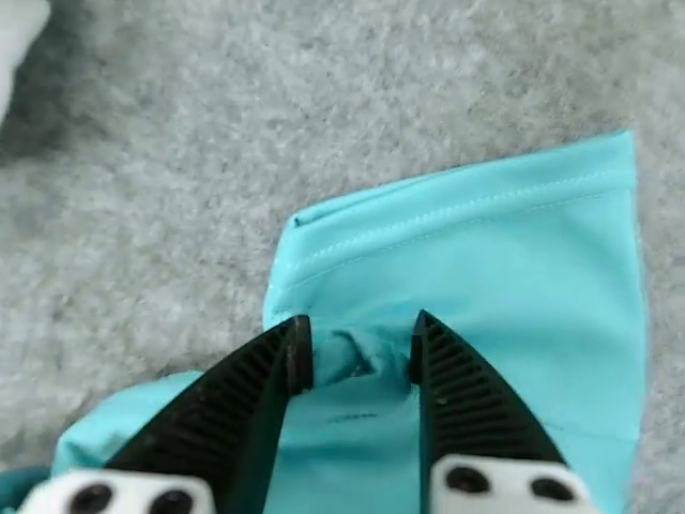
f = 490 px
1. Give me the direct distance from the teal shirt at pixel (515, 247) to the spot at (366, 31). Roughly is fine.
72 millimetres
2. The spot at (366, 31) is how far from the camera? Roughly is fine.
127 millimetres
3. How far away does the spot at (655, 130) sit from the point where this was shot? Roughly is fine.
146 millimetres
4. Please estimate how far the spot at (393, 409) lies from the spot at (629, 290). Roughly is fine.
79 millimetres
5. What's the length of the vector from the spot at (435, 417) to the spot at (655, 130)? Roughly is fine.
116 millimetres
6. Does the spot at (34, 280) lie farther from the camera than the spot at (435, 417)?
Yes
